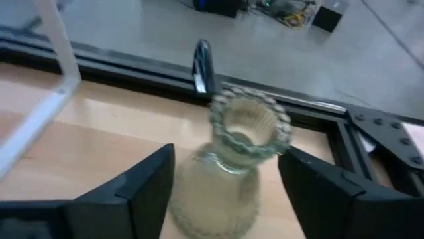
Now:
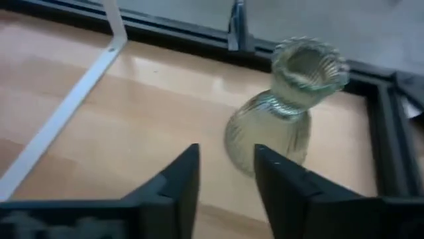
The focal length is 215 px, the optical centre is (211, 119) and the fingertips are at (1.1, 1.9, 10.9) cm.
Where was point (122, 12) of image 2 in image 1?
[76, 50]
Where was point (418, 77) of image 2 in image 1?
[366, 114]
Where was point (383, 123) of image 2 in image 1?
[348, 158]
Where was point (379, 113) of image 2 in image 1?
[342, 148]
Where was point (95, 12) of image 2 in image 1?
[41, 50]
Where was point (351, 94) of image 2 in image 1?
[314, 131]
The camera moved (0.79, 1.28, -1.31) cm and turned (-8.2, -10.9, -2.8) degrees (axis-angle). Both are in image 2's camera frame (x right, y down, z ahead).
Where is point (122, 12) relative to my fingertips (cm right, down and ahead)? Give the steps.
Same point in image 1: (76, 50)
Lens distortion: small
With the camera's turn undone = (76, 50) rotated by (8.2, 10.9, 2.8) degrees = (126, 17)
Parallax in y = 17 − 12 = 5 px, too small to triangulate
Depth by eye ≈ 23.8 cm
Right of the camera = (x − centre x) × depth ÷ focal length = (122 − 211) × 23.8 ÷ 215 = -9.9 cm
Down from the camera = (y − centre y) × depth ÷ focal length = (12 − 119) × 23.8 ÷ 215 = -11.8 cm
Offset = (right, down, depth) − fingertips = (-9.9, -11.8, 23.8) − (1.1, 1.9, 10.9) = (-11.0, -13.7, 12.9) cm
Between the fingers? no
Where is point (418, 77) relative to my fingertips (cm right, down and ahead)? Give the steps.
Same point in image 1: (366, 114)
Lens distortion: small
With the camera's turn undone = (366, 114) rotated by (8.2, 10.9, 2.8) degrees = (443, 89)
Parallax in x = 443 − 418 = 25 px
Pixels from centre = 443 − 211 = 232 px
Depth = (focal length × move right − pixels from centre × move ahead) ÷ parallax = (215 × 0.79 − 232 × (-1.31)) ÷ 25 = (169.85 − (-303.92)) ÷ 25 = 473.77 ÷ 25 = 19.0 cm
Right of the camera ≈ 18.6 cm
Down from the camera ≈ -3.8 cm
Offset = (right, down, depth) − fingertips = (18.6, -3.8, 19.0) − (1.1, 1.9, 10.9) = (17.5, -5.7, 8.1) cm
Between the fingers? no
